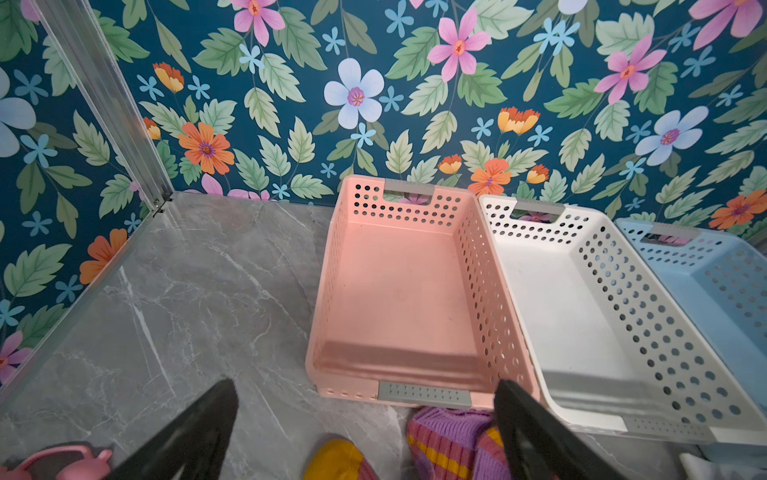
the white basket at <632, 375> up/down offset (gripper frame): Down: 21 centimetres.
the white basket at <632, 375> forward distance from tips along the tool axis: 17 centimetres.
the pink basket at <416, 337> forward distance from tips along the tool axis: 19 centimetres.
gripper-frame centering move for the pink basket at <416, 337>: Right: 6 centimetres; down: 17 centimetres.
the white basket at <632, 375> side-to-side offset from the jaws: Right: 34 centimetres.
